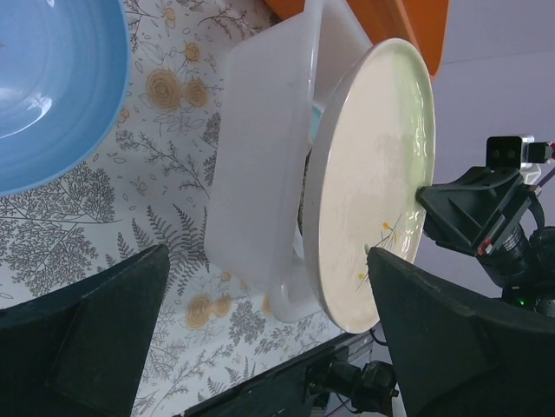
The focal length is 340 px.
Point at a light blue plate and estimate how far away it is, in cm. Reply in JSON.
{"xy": [64, 48], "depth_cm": 23.1}
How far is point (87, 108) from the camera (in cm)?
24.2
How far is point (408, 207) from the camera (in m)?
0.320
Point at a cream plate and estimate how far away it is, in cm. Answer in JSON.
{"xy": [373, 155], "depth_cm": 25.4}
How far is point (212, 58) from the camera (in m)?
0.363
